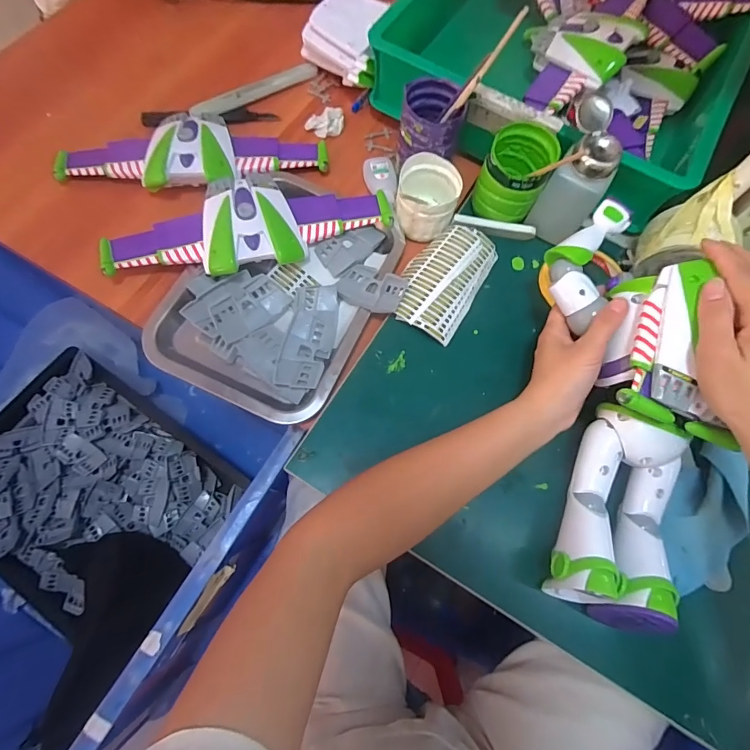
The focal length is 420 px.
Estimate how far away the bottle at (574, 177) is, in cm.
41.5
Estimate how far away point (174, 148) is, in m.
0.443
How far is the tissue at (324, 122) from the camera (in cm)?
51.0
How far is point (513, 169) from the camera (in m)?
0.396
